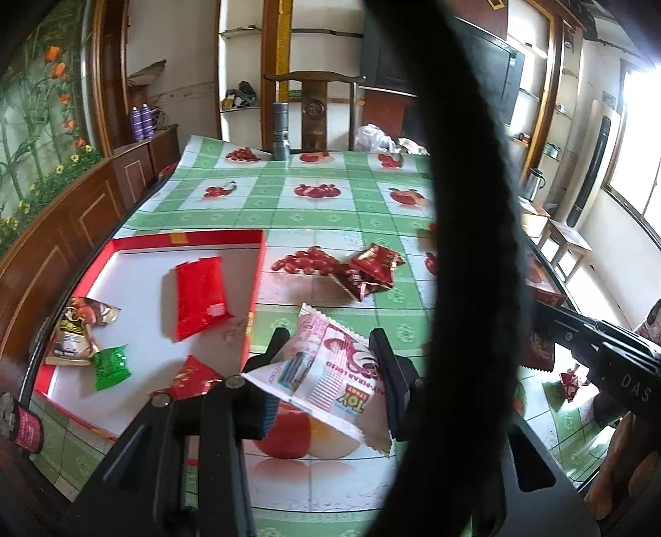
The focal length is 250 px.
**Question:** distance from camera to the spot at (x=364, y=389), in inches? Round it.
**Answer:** 3in

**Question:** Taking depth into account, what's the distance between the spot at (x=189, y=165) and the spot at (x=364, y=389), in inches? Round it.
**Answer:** 26in

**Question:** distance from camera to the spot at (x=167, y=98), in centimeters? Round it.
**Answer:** 113cm

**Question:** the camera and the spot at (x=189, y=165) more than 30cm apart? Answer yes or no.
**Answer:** Yes

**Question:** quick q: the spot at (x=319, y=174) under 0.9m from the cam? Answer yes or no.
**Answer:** Yes

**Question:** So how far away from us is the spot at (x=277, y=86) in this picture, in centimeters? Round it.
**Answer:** 90cm

